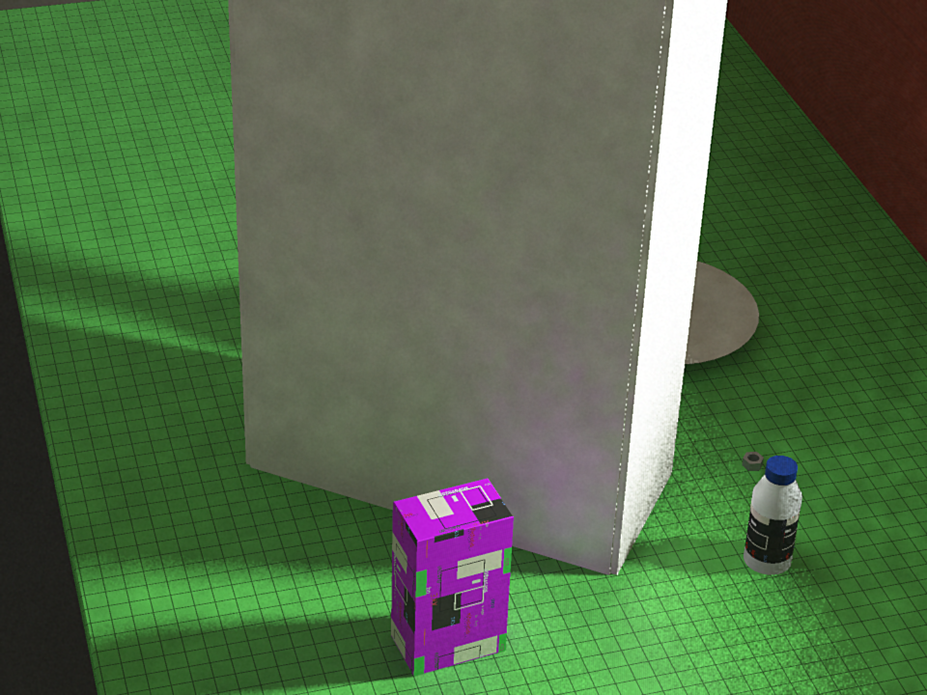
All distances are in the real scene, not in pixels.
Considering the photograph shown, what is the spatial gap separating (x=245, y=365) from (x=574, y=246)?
413 mm

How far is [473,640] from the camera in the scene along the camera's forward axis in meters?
1.950

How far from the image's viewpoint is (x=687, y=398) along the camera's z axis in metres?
2.300

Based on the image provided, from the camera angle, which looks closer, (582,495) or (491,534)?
(491,534)

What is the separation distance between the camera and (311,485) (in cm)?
216.1

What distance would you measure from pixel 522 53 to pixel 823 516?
2.111 ft

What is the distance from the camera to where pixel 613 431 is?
1964 mm

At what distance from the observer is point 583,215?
72.58 inches

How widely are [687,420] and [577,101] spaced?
1.913ft

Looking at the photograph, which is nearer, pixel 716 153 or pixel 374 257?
pixel 374 257

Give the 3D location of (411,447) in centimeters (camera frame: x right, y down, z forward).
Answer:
(-5.1, 9.9, 207.7)

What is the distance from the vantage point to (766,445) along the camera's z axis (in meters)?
2.238

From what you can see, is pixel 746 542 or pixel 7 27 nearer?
pixel 746 542

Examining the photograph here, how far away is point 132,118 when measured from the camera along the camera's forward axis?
2.748m

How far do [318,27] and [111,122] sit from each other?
95.2 cm

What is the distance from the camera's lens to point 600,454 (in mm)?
1986

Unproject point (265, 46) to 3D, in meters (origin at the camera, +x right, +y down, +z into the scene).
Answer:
(-0.177, -0.268, 1.879)

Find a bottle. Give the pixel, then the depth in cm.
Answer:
[773, 517], 203.1 cm
